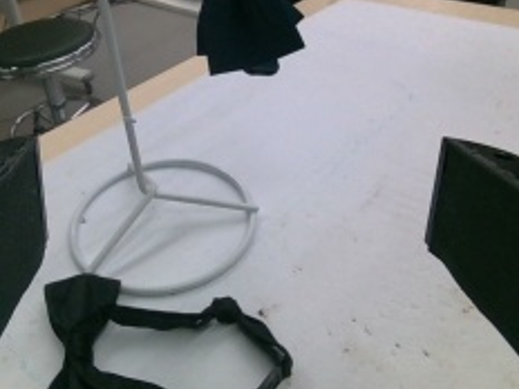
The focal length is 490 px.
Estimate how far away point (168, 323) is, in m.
0.276
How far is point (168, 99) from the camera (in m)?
0.508
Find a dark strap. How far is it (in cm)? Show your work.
Location: (83, 309)
Edge pixels: (61, 340), (276, 340)
Span in the image = 276 - 61 = 215 px
Actual span: about 11.8 cm
Depth = focal length * actual span / span in the image = 490 * 11.8 / 215 = 26.9 cm
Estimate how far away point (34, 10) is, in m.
2.653
